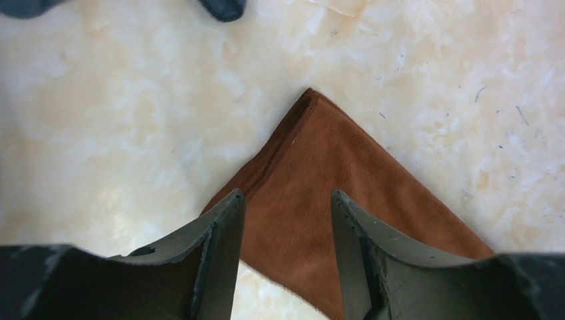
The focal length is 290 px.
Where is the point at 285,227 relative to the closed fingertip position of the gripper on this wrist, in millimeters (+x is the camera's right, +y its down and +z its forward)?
(-2, 38, 95)

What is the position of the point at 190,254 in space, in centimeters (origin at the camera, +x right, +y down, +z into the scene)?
(-2.4, 2.3, 7.0)

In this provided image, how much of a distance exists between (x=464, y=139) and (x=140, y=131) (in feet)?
0.943

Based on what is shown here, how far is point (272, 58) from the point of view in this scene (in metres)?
0.235

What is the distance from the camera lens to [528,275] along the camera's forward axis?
33 millimetres

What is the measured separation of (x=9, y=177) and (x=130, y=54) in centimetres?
12.5

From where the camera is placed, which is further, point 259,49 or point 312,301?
point 312,301

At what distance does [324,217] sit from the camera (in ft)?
0.816

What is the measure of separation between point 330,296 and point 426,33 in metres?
0.251

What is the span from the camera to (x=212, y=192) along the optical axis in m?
0.234

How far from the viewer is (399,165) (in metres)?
0.259

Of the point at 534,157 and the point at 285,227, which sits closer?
the point at 285,227

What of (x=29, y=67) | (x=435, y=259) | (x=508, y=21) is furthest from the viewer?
(x=508, y=21)

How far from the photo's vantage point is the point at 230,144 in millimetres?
234

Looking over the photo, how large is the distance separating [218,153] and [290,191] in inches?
2.62

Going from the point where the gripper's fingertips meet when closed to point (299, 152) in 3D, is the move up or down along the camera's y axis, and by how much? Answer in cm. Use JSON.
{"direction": "up", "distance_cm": 2.6}

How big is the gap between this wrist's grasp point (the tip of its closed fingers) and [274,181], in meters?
0.091

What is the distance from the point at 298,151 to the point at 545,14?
0.280m

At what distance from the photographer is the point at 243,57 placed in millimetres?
231

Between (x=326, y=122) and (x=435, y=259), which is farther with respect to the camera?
(x=326, y=122)

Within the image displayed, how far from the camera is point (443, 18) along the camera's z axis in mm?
259

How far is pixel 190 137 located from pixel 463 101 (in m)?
0.250

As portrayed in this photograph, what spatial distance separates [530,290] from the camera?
3.3 cm

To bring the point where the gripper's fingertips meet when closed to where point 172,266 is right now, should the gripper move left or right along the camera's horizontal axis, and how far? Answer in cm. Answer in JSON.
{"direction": "left", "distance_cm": 2.3}

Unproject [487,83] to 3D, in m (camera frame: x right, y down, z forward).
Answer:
(0.192, -0.073, 0.273)

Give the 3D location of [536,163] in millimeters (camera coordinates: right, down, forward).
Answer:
(254, 3, 289)

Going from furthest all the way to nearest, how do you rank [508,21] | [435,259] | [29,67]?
[508,21]
[29,67]
[435,259]
